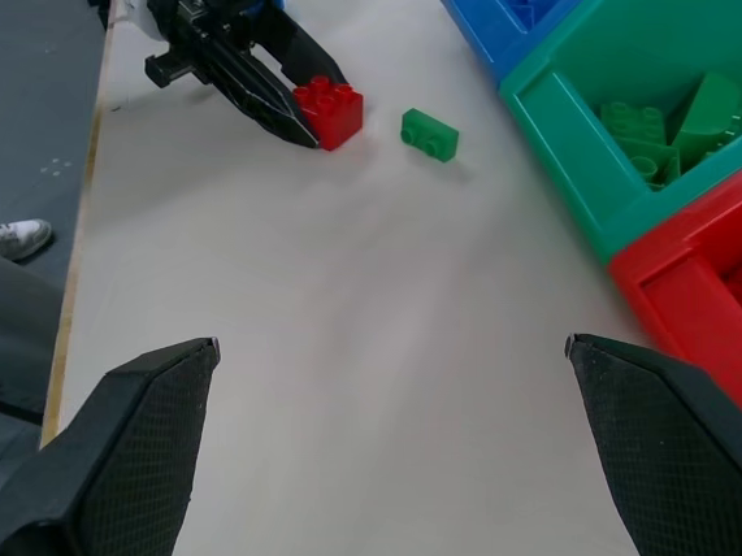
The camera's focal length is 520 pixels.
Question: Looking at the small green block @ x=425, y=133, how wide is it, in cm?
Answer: 1.7 cm or so.

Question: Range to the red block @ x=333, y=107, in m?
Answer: 0.268 m or so.

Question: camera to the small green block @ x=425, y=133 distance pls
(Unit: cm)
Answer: That's 27.0 cm.

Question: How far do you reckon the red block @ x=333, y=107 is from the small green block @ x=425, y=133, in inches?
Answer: approx 2.0 in

